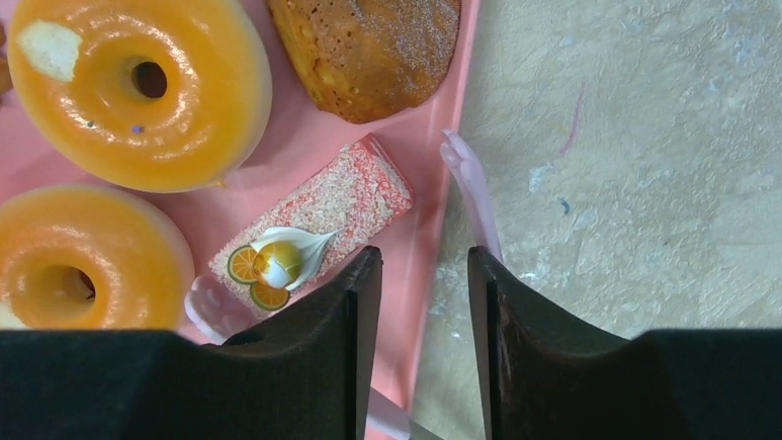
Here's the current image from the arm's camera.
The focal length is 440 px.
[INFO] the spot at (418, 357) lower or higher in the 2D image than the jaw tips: lower
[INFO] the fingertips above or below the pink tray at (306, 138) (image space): below
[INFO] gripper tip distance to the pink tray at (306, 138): 63 mm
